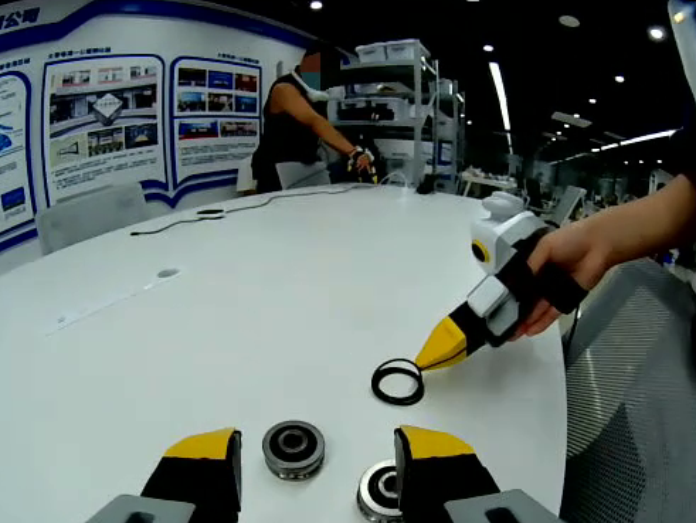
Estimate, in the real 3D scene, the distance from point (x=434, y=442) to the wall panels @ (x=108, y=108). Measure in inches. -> ~92.6in
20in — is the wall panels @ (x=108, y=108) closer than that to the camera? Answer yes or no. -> no
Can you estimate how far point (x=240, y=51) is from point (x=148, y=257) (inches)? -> ~99.3in
